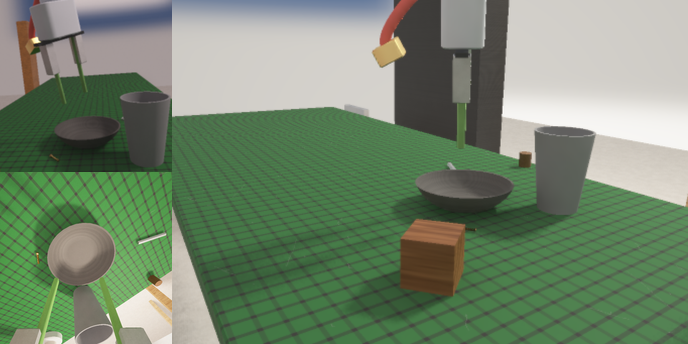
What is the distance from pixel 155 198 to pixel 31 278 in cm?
32.6

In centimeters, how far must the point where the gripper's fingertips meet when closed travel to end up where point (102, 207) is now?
15.0

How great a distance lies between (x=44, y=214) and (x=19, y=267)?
0.127 meters

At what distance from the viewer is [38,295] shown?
0.249 m

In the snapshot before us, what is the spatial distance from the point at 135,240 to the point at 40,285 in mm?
264

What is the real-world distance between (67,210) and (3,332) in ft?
1.356

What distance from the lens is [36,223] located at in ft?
0.558

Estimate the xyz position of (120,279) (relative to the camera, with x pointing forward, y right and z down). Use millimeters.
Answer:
(301, 105, 67)

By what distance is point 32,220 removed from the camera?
0.167 m

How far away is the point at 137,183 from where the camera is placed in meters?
0.187

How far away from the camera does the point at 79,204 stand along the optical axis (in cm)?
17.6

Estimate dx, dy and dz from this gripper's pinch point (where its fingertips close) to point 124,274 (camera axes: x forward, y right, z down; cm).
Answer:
(16.6, 12.3, 1.9)

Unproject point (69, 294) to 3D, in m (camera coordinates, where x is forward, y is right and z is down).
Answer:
(0.277, -0.049, 0.109)

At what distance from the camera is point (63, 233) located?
162 millimetres

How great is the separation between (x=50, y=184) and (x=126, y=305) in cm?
212.9

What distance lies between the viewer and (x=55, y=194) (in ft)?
0.522

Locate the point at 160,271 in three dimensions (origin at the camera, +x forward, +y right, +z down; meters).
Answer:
(0.329, 0.239, 0.044)

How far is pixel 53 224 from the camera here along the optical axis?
0.589 feet

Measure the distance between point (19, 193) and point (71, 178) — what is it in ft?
0.293

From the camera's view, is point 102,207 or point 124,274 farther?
point 124,274

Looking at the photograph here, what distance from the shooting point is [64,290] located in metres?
0.264
